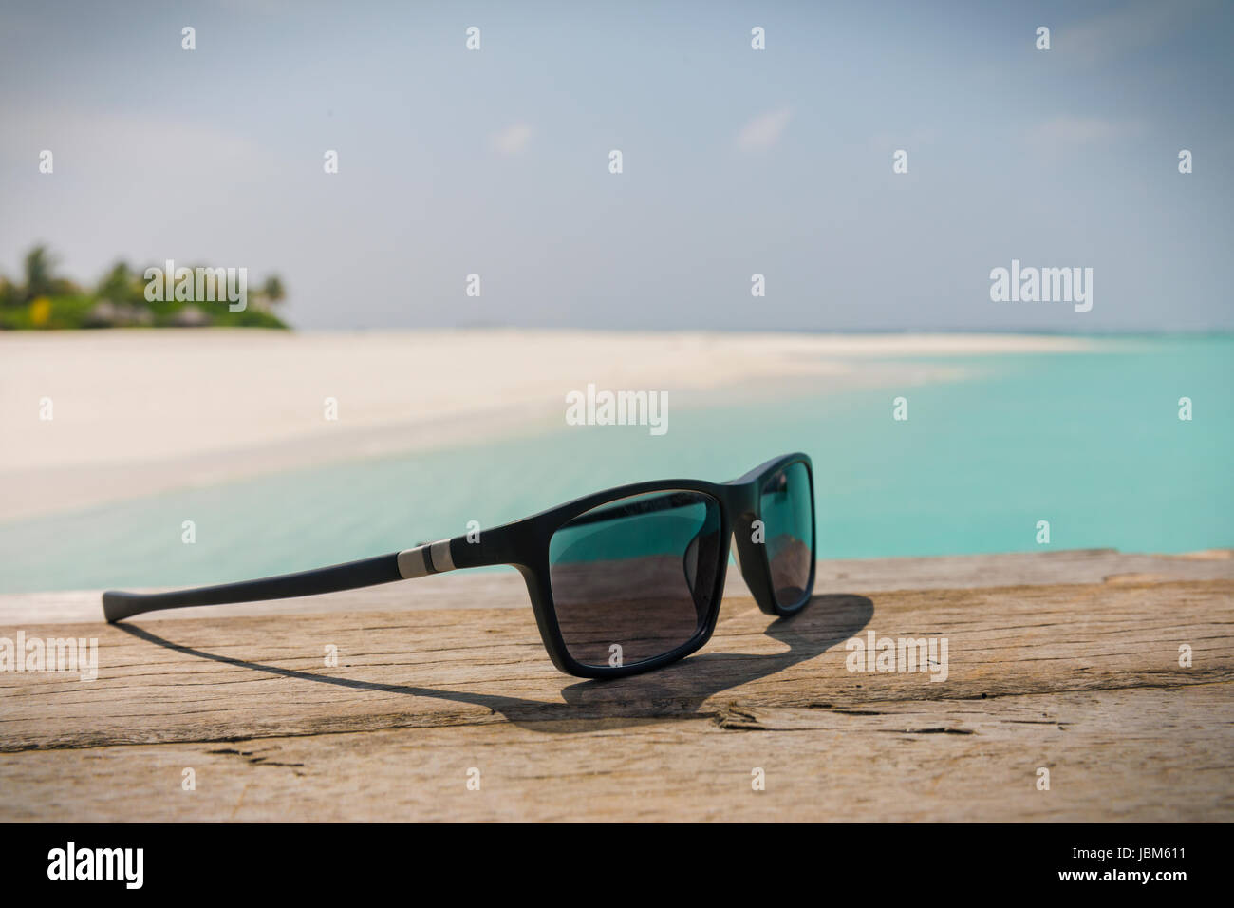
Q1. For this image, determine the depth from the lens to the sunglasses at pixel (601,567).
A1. 0.202 m

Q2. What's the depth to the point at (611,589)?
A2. 0.206 m

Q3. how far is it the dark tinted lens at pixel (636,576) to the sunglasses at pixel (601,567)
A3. 0.012 m

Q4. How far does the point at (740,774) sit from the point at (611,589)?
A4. 0.069 m

